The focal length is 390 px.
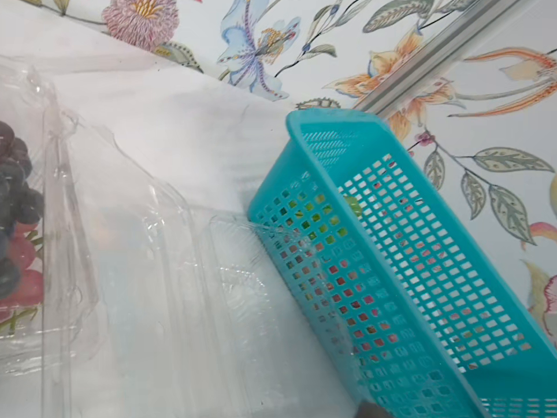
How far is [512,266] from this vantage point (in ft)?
2.159

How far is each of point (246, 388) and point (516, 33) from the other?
635mm

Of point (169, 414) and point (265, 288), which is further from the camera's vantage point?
point (265, 288)

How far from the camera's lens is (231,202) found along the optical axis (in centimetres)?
40.9

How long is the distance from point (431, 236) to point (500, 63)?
1.005ft

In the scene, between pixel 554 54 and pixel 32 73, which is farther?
pixel 554 54

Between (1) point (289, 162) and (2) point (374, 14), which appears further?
(2) point (374, 14)

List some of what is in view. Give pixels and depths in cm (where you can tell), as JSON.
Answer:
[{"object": "teal basket", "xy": [417, 280], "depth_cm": 55.0}, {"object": "clear box", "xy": [253, 328]}]

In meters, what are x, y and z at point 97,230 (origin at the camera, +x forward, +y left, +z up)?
(0.263, 0.133, -0.015)

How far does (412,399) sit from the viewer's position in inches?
13.19

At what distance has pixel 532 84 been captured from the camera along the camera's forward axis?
26.16 inches

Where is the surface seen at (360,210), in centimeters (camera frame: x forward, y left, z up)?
(56.0, -9.7, -0.1)

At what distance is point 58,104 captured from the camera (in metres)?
0.294

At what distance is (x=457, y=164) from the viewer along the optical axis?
2.328ft

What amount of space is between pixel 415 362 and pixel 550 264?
394 mm

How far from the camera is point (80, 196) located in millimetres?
266

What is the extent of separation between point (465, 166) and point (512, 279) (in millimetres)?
165

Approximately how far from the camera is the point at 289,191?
36.5cm
